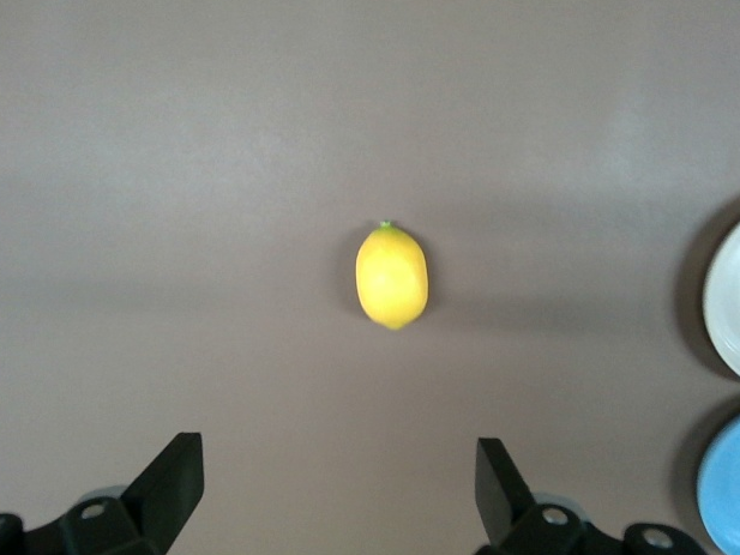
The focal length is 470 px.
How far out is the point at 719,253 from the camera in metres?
0.41

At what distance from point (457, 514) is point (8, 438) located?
1.575 ft

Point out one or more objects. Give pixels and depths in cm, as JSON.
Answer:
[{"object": "lemon", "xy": [392, 276], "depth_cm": 38.2}]

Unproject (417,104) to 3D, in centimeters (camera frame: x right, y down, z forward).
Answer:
(4.2, -15.3, 41.3)

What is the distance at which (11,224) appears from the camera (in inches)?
17.27

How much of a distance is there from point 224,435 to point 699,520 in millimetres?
508

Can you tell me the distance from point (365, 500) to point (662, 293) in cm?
36.4

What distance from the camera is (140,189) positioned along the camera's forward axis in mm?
431

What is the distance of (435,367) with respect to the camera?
45.9cm

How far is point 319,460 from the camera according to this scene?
48.0cm

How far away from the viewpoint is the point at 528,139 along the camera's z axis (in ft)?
1.37

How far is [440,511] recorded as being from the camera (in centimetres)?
48.8

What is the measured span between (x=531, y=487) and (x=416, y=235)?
11.49 inches

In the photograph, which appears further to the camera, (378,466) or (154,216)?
(378,466)

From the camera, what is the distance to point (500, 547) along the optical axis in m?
0.09

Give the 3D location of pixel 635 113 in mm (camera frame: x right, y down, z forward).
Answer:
(235, -145, 410)

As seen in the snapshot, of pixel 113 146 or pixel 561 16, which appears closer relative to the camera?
pixel 561 16
